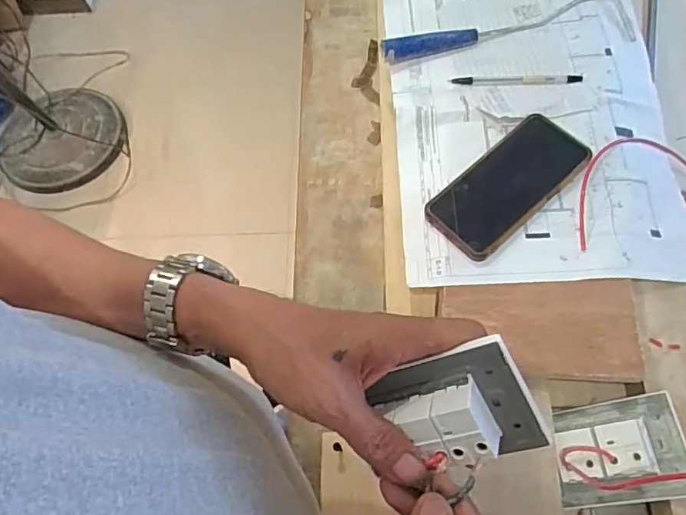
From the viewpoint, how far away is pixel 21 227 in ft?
1.14

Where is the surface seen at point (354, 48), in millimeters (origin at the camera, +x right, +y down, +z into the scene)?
(16, -287, 732)

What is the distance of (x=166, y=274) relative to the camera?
0.33 meters

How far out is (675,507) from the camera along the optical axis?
420mm

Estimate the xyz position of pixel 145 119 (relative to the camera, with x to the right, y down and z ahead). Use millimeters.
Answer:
(-779, -544, 2132)

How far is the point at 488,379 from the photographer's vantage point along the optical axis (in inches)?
12.14

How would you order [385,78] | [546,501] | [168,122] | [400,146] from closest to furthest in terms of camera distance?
[546,501], [400,146], [385,78], [168,122]

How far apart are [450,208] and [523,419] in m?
0.25

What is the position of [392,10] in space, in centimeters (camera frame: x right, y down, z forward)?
(6.3, -31.2, 67.0)

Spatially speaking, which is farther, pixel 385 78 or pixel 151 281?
pixel 385 78

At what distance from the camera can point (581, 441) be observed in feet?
1.47

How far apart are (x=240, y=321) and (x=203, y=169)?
203.5cm

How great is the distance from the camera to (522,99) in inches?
22.57

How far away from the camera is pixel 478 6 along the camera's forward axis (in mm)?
659

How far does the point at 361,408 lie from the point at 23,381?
0.521 feet

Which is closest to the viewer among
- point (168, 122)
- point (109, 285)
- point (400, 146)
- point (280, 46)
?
point (109, 285)

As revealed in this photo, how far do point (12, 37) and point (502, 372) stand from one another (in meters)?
2.42

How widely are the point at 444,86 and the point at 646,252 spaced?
0.886ft

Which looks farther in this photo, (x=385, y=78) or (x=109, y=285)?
(x=385, y=78)

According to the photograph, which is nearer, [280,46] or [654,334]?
[654,334]

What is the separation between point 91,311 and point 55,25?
233.6 cm

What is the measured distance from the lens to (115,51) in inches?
80.94

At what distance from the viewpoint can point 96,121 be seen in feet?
6.08
